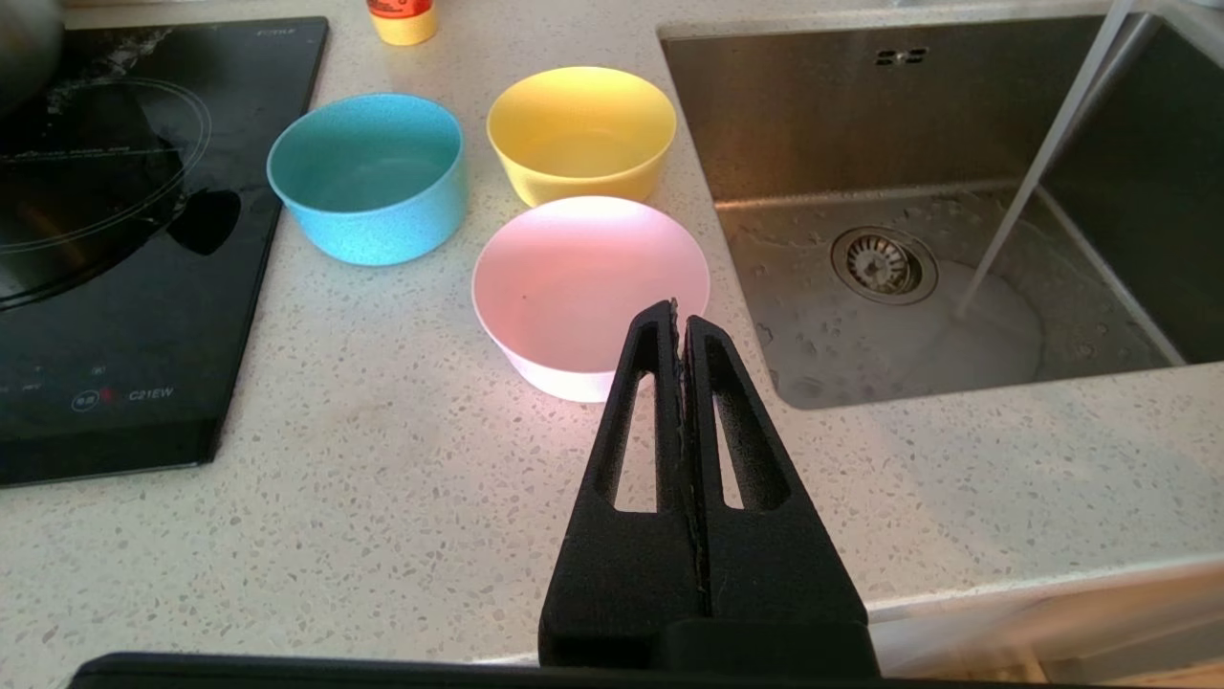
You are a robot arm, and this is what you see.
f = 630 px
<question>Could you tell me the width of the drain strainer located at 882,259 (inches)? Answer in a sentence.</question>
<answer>I'd put it at 4.7 inches.</answer>
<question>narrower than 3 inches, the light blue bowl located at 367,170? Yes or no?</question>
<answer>No</answer>
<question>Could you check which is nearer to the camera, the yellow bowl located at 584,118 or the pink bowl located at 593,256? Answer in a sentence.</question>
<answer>The nearer one is the pink bowl.</answer>
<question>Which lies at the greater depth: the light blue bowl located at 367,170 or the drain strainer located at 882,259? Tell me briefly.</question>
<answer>Farther: the drain strainer</answer>
